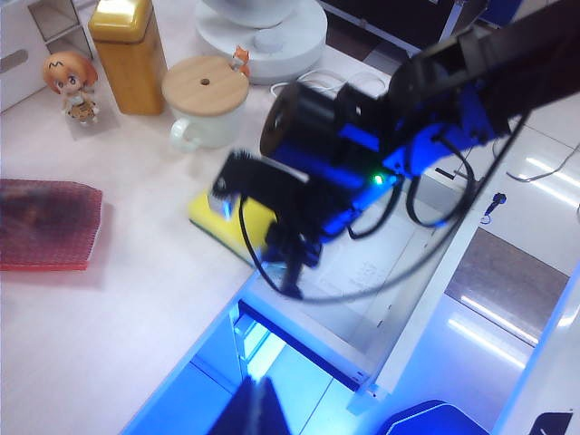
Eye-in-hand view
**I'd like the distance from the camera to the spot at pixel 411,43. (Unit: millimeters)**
Estimated at 1794 mm.

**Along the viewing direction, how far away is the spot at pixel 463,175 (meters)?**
Somewhere near 0.709 m.

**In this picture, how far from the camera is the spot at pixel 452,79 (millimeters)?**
It's roughly 259 mm from the lens.

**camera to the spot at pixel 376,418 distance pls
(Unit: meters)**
It's roughly 1.096 m from the lens.

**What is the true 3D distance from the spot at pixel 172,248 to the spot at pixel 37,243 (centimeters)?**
About 13.6 cm apart.

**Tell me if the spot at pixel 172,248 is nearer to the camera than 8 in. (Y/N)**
N.

